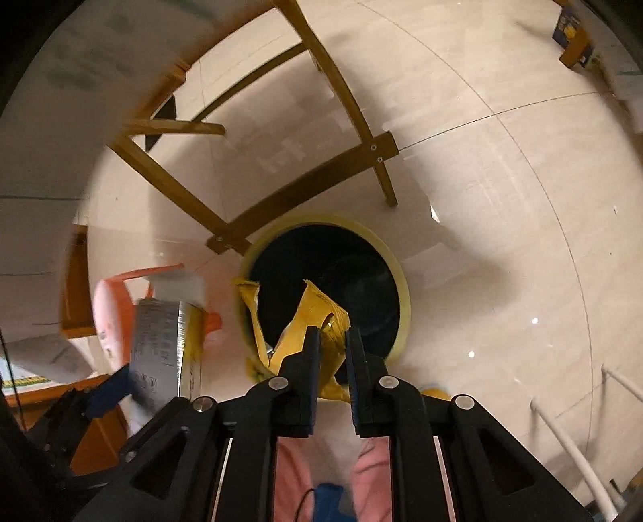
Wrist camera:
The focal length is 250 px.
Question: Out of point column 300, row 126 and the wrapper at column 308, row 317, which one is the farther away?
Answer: Looks like point column 300, row 126.

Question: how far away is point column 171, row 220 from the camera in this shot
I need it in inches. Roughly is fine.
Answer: It's roughly 30 inches from the lens.

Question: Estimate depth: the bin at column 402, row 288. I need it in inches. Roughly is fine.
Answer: Looks like 11 inches.

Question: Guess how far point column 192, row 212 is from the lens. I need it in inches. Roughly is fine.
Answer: Point column 192, row 212 sits about 16 inches away.

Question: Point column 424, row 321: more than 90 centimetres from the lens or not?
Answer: No.

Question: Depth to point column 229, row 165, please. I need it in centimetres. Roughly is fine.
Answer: 68 centimetres or so.

